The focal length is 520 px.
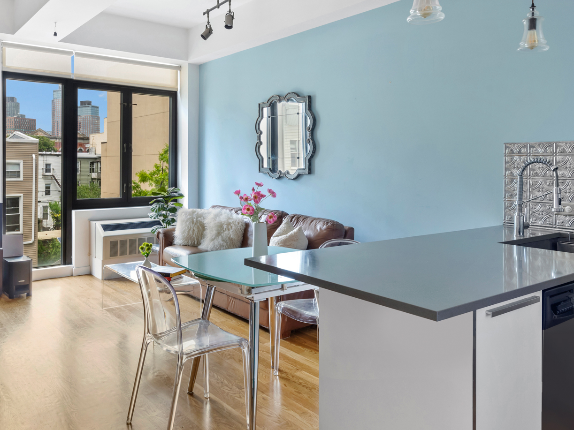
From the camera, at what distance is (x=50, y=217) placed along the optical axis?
5.53 meters

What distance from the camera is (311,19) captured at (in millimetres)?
4241

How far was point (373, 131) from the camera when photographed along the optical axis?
419 cm

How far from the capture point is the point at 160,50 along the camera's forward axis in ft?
18.5

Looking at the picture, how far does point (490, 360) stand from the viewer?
5.67ft

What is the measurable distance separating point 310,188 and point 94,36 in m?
2.75

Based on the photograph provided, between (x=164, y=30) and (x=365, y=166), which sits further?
(x=164, y=30)

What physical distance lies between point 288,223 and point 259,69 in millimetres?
1726

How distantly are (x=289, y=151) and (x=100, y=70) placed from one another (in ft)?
8.17

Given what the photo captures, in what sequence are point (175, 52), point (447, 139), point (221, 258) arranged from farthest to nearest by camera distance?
point (175, 52) → point (447, 139) → point (221, 258)

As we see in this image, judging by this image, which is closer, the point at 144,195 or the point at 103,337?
the point at 103,337

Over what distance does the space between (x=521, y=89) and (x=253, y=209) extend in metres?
1.80

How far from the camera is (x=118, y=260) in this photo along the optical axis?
5.35 m

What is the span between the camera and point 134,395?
2543mm

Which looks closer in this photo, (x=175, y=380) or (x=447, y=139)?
(x=175, y=380)

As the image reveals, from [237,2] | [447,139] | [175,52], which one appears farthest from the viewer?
[175,52]

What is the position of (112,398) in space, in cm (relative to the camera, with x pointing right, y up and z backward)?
(-96, -99, -280)

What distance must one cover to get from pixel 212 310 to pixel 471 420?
3172 millimetres

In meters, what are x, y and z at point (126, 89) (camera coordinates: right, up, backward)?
(-1.92, 1.50, -5.90)

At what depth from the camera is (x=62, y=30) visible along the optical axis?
4.54m

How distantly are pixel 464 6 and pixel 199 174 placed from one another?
12.2 ft

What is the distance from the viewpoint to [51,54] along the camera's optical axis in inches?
207

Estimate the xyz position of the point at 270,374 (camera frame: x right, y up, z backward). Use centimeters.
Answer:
(-12, -96, -323)
